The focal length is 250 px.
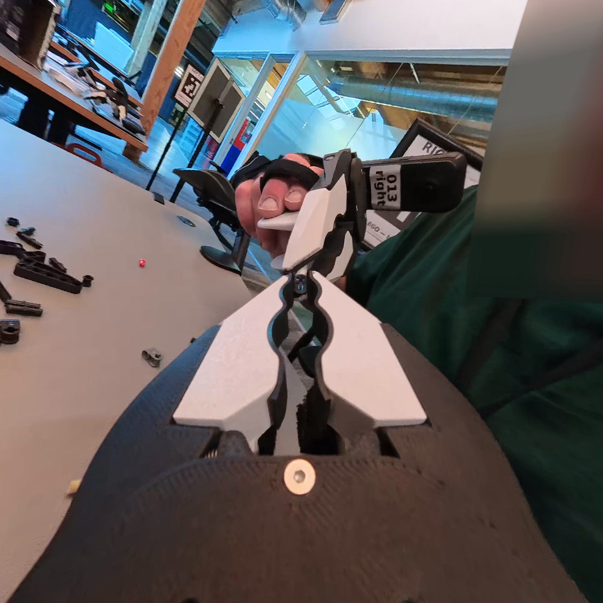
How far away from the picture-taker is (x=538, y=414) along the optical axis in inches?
7.93

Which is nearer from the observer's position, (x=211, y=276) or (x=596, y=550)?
(x=596, y=550)

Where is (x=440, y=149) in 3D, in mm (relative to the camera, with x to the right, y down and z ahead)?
(324, -353, 589)

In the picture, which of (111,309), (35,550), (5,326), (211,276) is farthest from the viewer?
(211,276)

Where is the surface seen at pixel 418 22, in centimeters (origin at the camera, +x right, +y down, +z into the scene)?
(101.5, -243.1, 220.1)

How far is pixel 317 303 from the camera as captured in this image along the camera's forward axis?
10.6cm

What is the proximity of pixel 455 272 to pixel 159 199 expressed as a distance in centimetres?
52.6

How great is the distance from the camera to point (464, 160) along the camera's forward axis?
0.639 ft

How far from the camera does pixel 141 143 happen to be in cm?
121.4

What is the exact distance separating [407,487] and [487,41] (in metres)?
2.868

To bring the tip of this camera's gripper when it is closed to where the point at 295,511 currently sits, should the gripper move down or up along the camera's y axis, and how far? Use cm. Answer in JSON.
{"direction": "down", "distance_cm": 5.3}

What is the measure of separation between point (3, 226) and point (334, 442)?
12.48 inches

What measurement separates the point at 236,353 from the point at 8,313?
18.1 centimetres

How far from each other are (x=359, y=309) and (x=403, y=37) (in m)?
3.349

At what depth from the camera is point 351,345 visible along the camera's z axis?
0.085 metres

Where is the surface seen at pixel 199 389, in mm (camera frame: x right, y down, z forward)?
(-28, 25, 70)

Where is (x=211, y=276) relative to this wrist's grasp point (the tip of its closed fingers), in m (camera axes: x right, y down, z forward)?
(-0.133, -0.022, 0.222)

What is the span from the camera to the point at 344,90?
12.329 feet

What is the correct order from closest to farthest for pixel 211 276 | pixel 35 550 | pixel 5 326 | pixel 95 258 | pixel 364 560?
pixel 364 560
pixel 35 550
pixel 5 326
pixel 95 258
pixel 211 276

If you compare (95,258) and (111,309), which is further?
(95,258)

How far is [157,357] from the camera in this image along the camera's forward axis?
0.196 meters

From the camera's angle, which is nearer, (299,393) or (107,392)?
(107,392)

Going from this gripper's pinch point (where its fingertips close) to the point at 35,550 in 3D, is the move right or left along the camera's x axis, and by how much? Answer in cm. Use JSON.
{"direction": "left", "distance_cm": 10.3}

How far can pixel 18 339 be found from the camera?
152 mm

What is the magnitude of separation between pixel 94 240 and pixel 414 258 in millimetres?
399

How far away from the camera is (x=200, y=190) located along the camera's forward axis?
1.486 ft

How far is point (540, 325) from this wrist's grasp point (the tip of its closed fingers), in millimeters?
230
